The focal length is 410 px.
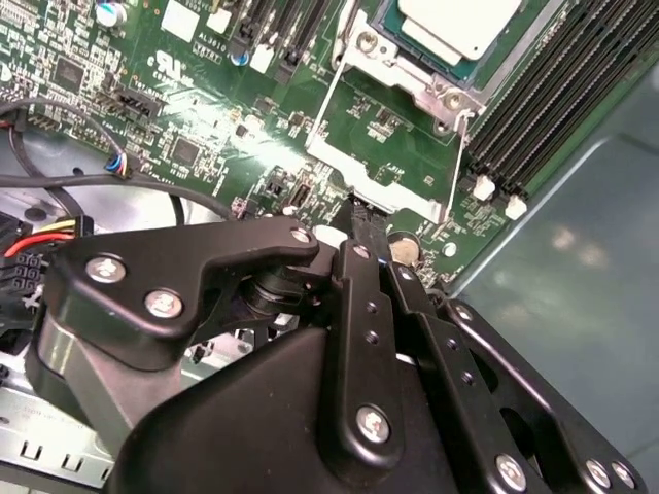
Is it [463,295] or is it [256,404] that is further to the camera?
[463,295]

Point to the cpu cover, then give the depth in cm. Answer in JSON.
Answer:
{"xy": [371, 187], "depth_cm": 20.6}

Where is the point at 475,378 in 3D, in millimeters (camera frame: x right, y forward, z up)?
(32, 88, -29)

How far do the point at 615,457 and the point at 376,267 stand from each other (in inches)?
2.83

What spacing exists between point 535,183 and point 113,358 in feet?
0.660

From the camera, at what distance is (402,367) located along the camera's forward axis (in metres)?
0.094

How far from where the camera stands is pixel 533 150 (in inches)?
7.66

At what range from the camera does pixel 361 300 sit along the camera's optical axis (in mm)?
98

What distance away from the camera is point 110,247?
0.076 metres

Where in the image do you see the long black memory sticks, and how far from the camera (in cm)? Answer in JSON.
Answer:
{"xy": [556, 93], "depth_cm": 18.2}

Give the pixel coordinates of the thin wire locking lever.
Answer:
[457, 163]

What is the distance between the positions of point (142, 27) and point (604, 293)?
10.51 inches

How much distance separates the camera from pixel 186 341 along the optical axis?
7.1 cm

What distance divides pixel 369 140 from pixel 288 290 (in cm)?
10.4

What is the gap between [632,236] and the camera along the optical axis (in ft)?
0.628

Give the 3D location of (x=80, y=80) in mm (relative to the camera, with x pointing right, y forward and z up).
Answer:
(-111, 182, 74)

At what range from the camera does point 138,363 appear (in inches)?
2.67

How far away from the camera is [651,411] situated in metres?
0.280

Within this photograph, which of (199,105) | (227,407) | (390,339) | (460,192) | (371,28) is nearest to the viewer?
(227,407)

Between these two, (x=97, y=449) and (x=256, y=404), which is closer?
(x=256, y=404)
